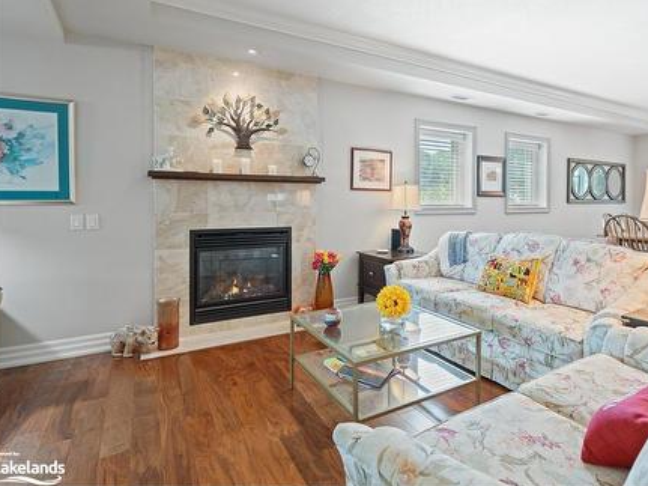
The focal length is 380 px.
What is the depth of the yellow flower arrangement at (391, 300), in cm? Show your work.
Endpoints: (375, 302), (412, 302)
Real size ~ 20.0 cm
Size in the image = 412 - 375 = 37 px
Depth = focal length * real size / size in the image = 380 * 20.0 / 37 = 205.4 cm
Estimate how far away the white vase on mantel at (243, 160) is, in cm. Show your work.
Endpoints: (243, 148), (243, 174)
Real size ~ 23.5 cm
Size in the image = 174 - 148 = 26 px
Depth = focal length * real size / size in the image = 380 * 23.5 / 26 = 343.5 cm
